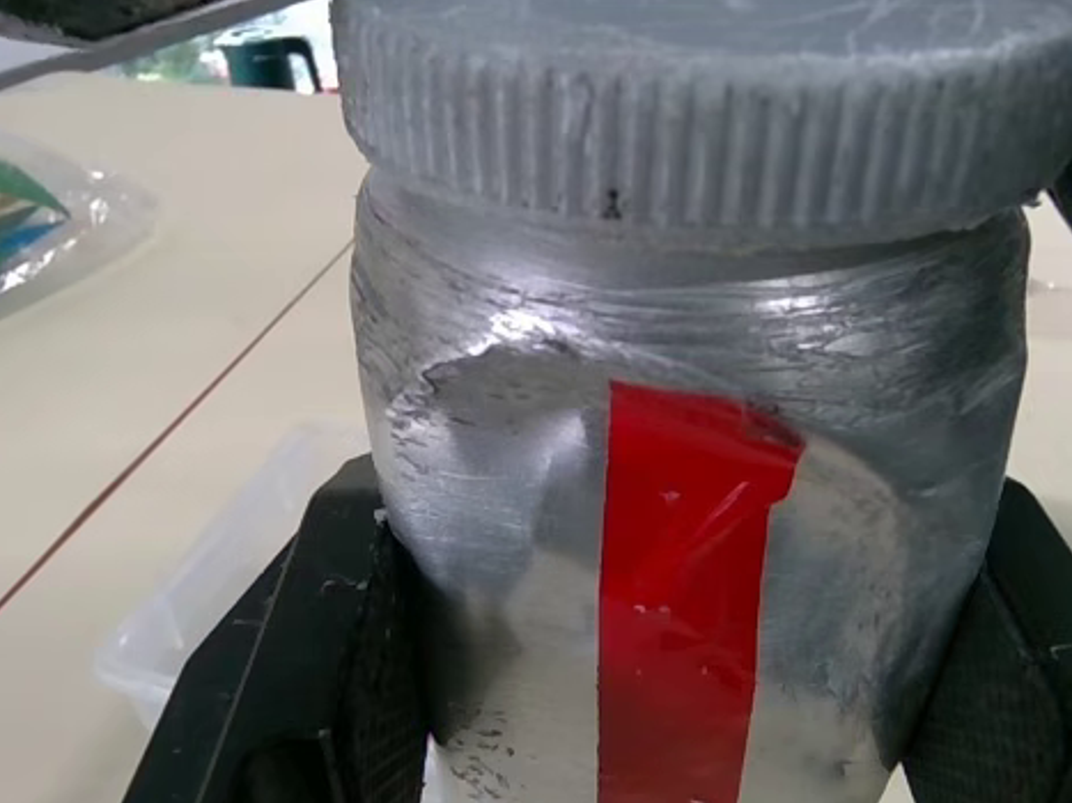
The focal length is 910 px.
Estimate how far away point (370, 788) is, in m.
0.07
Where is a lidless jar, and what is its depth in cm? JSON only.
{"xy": [795, 430], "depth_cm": 5.7}
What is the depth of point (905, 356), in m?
0.06
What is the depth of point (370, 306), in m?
0.07
